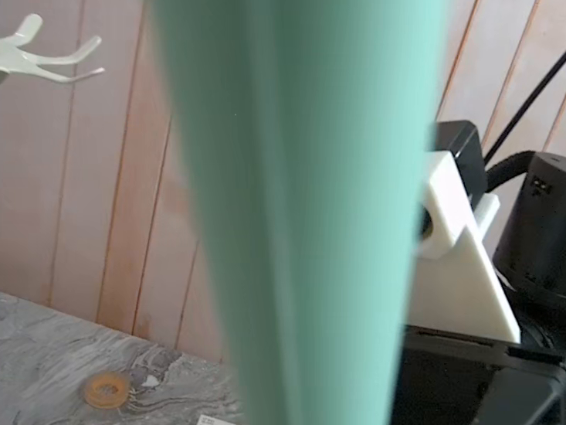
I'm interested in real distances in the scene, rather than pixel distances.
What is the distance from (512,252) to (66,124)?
1.998ft

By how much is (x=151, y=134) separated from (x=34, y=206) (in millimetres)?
192

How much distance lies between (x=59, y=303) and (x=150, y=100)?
0.315m

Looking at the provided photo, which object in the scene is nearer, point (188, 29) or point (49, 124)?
point (188, 29)

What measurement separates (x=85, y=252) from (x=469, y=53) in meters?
0.569

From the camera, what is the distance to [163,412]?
0.610 m

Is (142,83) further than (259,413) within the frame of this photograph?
Yes

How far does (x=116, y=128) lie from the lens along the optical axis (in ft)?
2.298

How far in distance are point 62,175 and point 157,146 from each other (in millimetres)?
137

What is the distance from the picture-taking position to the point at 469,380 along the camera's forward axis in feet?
0.629

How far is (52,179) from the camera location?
729mm

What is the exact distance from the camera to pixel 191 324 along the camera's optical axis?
2.532 ft

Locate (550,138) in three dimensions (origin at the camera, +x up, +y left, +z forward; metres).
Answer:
(0.086, -0.334, 0.615)

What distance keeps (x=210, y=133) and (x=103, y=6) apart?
68.8 centimetres

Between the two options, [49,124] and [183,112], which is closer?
[183,112]

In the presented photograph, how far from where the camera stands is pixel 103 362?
656mm

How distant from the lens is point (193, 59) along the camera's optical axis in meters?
0.040

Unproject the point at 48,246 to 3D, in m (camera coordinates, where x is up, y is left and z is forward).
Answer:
(-0.045, 0.322, 0.760)

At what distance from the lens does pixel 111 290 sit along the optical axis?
0.773 m

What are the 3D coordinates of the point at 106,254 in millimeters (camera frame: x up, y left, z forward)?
(-56, 243, 757)

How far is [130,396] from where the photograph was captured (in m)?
0.620
